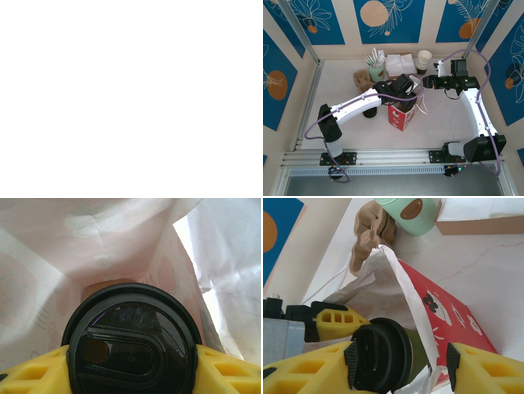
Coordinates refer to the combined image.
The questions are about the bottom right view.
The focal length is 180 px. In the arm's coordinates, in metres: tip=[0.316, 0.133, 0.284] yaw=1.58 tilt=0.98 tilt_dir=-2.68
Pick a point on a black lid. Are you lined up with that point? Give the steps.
Black lid: pixel (380, 358)
Going straight down, the gripper lands at: (423, 351)
Gap right in the image ≈ -0.067 m
Gap up in the image ≈ -0.006 m
Image right, in the arm's axes = (cos(yaw), sin(yaw)) = (cos(1.58), sin(1.58)) = (-0.009, 1.000)
Image up, in the arm's axes = (-sin(yaw), cos(yaw)) = (-1.000, -0.009)
Move = gap right × image right + gap up × image up = -0.067 × (-0.009, 1.000) + (-0.006) × (-1.000, -0.009) = (0.007, -0.067) m
New position = tip + move = (0.316, 0.133) + (0.007, -0.067) = (0.323, 0.066) m
Distance to move = √(0.007² + (-0.067)²) = 0.067 m
Lined up (within 0.02 m)? 0.067 ≥ 0.02, so no
